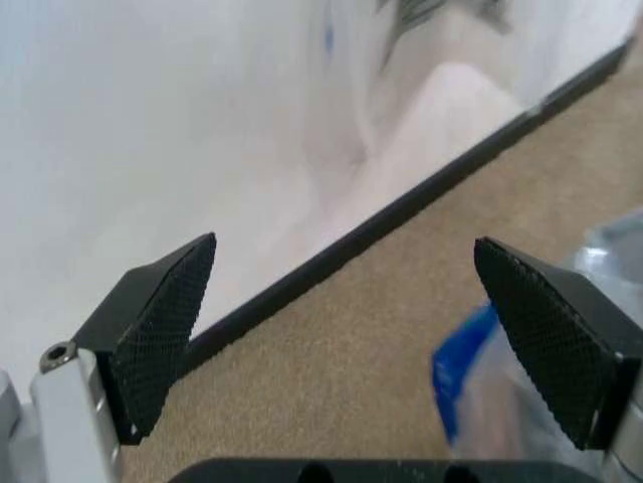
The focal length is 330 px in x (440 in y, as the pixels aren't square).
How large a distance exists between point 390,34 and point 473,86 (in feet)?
0.766

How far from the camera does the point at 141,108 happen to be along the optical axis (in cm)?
26.7

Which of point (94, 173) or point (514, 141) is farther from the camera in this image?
point (514, 141)

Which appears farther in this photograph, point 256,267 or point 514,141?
point 514,141

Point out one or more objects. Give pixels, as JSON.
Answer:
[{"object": "bag", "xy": [464, 371]}]

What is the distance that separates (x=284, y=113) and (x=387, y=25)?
0.390 ft

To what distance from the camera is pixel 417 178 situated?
52.1cm

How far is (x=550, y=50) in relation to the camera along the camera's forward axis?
1.627 feet

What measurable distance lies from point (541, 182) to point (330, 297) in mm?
396

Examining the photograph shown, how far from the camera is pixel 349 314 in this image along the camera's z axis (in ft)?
1.678

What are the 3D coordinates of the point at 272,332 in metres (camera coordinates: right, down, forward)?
(-0.073, 0.102, 0.514)

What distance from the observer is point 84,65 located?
233 millimetres

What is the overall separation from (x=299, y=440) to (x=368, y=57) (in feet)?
1.206

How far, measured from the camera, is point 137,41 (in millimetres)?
240

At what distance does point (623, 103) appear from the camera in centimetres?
60.0

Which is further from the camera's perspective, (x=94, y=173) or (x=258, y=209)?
(x=258, y=209)

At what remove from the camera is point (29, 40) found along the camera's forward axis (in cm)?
21.1

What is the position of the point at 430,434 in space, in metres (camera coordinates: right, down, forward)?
(0.146, 0.184, 0.426)
